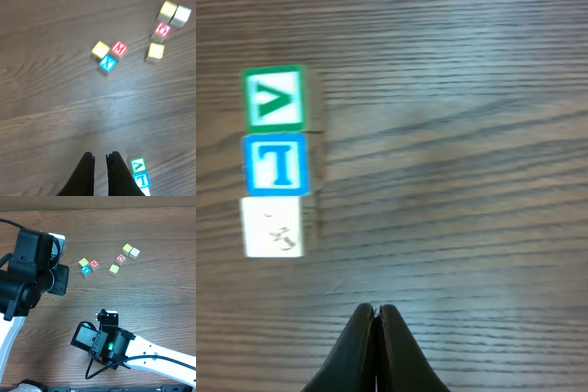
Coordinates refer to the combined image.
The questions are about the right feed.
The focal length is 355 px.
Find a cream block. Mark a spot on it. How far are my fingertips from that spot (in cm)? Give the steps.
Where the fingertips would meet: at (374, 324), depth ≈ 9.5 cm
Cream block: at (271, 226), depth ≈ 17.2 cm
Ahead = object depth − fingertip depth = 17.2 − 9.5 = 7.7 cm
Right of the fingertips ≈ -5.0 cm
Down from the fingertips ≈ -1.9 cm
Total distance = √(ahead² + right² + down²) = √(7.7² + (-5.0)² + (-1.9)²) = 9.4 cm
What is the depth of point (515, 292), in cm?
19.2
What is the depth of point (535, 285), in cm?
19.0
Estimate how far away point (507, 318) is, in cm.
19.5
